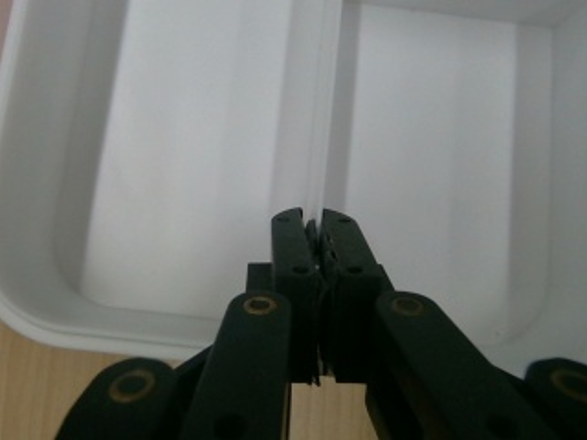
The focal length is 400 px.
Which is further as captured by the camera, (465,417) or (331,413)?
(331,413)

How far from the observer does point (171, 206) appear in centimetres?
18.7

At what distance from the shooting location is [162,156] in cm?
19.0

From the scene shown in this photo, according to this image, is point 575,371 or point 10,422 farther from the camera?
point 10,422

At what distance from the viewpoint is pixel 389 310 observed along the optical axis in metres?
0.072

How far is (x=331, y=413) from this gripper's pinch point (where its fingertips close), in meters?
0.217

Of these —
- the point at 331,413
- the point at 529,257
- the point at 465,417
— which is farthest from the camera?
the point at 331,413

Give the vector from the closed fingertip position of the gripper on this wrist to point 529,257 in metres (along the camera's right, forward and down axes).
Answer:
(0.106, 0.076, 0.010)

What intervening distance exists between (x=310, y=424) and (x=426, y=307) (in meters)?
0.249

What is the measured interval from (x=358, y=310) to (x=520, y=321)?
0.148 metres

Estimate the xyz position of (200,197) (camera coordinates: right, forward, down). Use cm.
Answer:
(-4.5, 19.0, -1.1)

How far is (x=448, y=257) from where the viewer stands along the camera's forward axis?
0.622 feet

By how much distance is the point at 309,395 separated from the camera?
28.8 cm

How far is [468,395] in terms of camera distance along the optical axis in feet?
0.176

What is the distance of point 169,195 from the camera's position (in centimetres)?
18.8

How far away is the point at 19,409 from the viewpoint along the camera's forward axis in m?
0.302

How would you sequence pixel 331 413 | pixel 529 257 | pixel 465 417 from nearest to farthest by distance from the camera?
pixel 465 417, pixel 529 257, pixel 331 413

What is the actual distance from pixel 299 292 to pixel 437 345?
2.8 cm

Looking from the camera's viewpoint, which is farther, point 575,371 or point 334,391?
point 334,391

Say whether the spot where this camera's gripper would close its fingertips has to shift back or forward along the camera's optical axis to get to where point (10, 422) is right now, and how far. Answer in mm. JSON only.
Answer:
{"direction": "forward", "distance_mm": 187}

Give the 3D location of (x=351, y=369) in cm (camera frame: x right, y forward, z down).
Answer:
(1.2, 8.2, 3.1)

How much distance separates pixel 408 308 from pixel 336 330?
0.016 meters

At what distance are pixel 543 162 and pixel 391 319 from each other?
169mm

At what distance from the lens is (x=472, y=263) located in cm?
19.0

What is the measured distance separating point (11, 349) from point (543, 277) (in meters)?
0.372

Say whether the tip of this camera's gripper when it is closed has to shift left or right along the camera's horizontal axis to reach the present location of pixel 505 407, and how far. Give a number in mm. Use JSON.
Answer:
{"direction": "right", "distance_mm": 24}

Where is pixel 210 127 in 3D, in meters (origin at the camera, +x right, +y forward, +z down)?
(-0.041, 0.193, -0.045)
